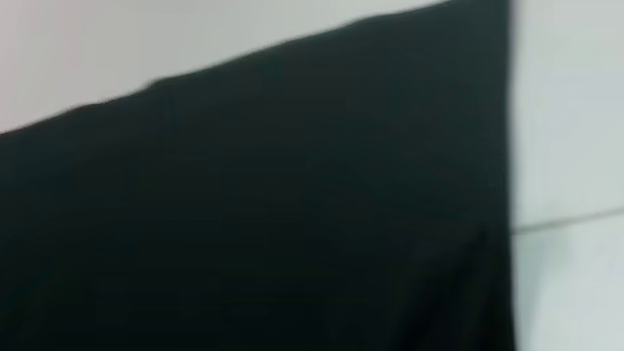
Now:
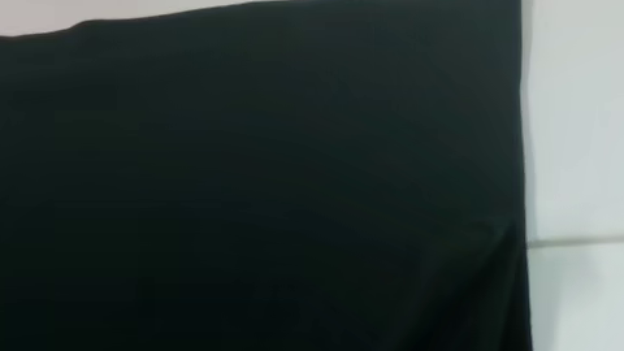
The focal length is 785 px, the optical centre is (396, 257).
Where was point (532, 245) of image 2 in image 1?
[517, 231]
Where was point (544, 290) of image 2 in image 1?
[528, 271]
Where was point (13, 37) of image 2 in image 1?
[102, 103]
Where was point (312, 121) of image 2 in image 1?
[339, 145]
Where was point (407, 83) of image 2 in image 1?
[414, 98]
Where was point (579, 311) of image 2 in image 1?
[556, 286]
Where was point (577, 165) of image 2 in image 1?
[557, 154]
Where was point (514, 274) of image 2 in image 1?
[501, 261]
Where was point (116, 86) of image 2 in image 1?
[184, 136]
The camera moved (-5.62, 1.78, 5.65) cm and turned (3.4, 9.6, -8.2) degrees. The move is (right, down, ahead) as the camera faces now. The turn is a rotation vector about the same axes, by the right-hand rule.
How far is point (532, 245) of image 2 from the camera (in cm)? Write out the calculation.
In image 1: (517, 231)
Lens distortion: small
With the camera's turn undone = (517, 231) rotated by (-3.4, -9.6, 8.2) degrees = (384, 286)
Parallax in x = 384 - 532 = -148 px
Pixels from centre = 384 - 396 = -12 px
Depth = (focal length * move right - pixels from centre * move ahead) / parallax = (785 * (-5.62) - (-12) * 5.65) / (-148) = (-4411.7 - (-67.8)) / (-148) = -4343.9 / (-148) = 29.4 cm
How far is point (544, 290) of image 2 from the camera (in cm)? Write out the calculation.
In image 1: (528, 271)
Lens distortion: small
With the camera's turn undone = (528, 271) rotated by (-3.4, -9.6, 8.2) degrees = (389, 326)
Parallax in x = 389 - 544 = -155 px
Pixels from centre = 389 - 396 = -7 px
Depth = (focal length * move right - pixels from centre * move ahead) / parallax = (785 * (-5.62) - (-7) * 5.65) / (-155) = (-4411.7 - (-39.55)) / (-155) = -4372.15 / (-155) = 28.2 cm
